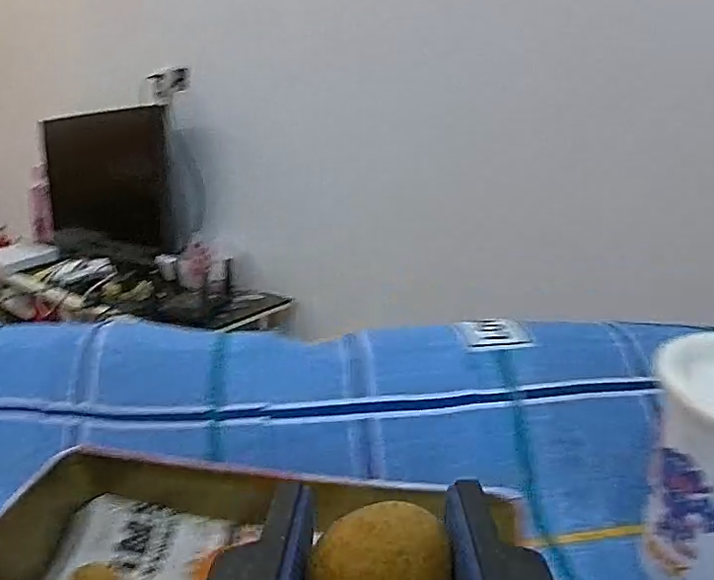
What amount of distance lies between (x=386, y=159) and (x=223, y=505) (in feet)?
3.954

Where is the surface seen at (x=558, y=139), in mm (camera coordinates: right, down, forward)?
(396, -303, 1130)

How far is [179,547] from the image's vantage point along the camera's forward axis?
0.242 metres

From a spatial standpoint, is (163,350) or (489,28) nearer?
(163,350)

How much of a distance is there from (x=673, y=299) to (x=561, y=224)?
270 mm

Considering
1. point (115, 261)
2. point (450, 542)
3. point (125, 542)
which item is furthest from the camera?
point (115, 261)

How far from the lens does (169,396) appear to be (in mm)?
307

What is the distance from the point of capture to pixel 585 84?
106.8 centimetres

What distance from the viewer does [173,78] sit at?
5.708 ft

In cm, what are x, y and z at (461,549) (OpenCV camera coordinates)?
(1.8, 4.4, 9.5)

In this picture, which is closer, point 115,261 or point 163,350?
point 163,350

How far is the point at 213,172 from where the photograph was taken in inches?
68.12

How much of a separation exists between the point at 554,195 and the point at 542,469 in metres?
0.972

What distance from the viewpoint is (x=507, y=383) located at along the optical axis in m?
0.307

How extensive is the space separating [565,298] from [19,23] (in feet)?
8.834

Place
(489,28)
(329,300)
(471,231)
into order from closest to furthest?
1. (489,28)
2. (471,231)
3. (329,300)

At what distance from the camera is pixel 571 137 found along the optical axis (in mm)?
1113

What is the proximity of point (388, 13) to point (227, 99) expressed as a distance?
1.862ft

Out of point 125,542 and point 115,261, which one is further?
point 115,261

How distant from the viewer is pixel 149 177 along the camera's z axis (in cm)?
171.0

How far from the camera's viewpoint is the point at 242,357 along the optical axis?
0.325 m

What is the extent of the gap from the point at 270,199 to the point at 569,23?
0.903 metres

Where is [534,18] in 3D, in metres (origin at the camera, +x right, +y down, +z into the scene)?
(0.348, -0.551, 1.094)
